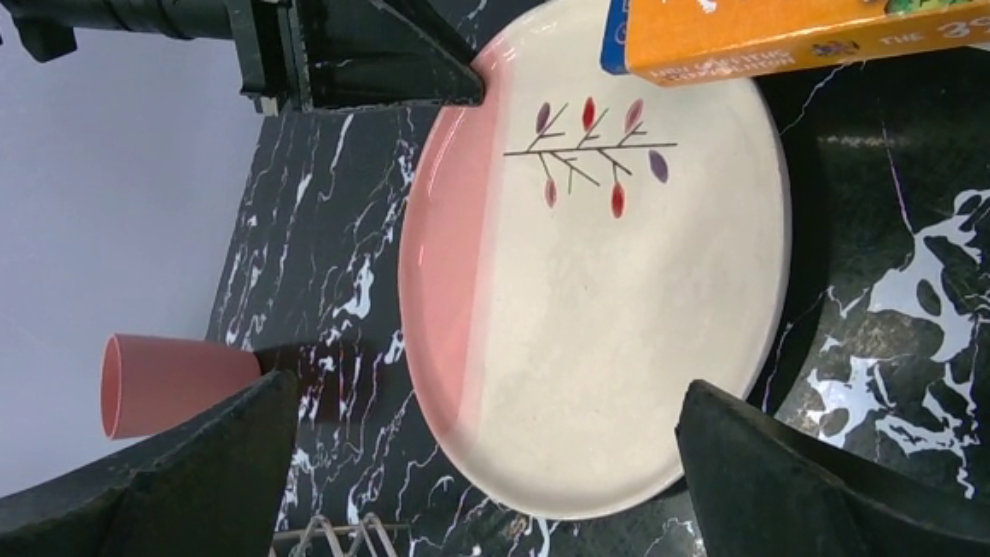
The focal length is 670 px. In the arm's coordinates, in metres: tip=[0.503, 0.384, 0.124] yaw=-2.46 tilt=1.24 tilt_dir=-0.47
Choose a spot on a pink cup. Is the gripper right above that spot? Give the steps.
Pink cup: pixel (159, 381)
Going straight down, the gripper lands at: (724, 396)
Gap right in the picture ≈ -0.402 m
Gap up in the picture ≈ 0.021 m
Picture right, in the arm's axes = (cos(yaw), sin(yaw)) = (cos(-2.46), sin(-2.46)) = (-0.777, -0.630)
Picture up, in the arm's axes = (-sin(yaw), cos(yaw)) = (0.630, -0.777)
Move = gap right × picture right + gap up × picture up = -0.402 × (-0.777, -0.630) + 0.021 × (0.630, -0.777) = (0.326, 0.237) m
Goal = tip + move = (0.503, 0.384) + (0.326, 0.237) = (0.829, 0.621) m
Distance to move = √(0.326² + 0.237²) = 0.403 m
Lined up (within 0.02 m)? 0.403 ≥ 0.02, so no
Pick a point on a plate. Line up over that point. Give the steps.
Plate: pixel (594, 250)
Going straight down, the gripper lands at: (724, 396)
Gap right in the picture ≈ -0.050 m
Gap up in the picture ≈ 0.057 m
Picture right, in the arm's axes = (cos(yaw), sin(yaw)) = (cos(-2.46), sin(-2.46)) = (-0.777, -0.630)
Picture up, in the arm's axes = (-sin(yaw), cos(yaw)) = (0.630, -0.777)
Move = gap right × picture right + gap up × picture up = -0.050 × (-0.777, -0.630) + 0.057 × (0.630, -0.777) = (0.075, -0.013) m
Goal = tip + move = (0.503, 0.384) + (0.075, -0.013) = (0.578, 0.371) m
Distance to move = √(0.075² + (-0.013)²) = 0.076 m
Lined up to begin with (within 0.02 m)? 0.076 ≥ 0.02, so no
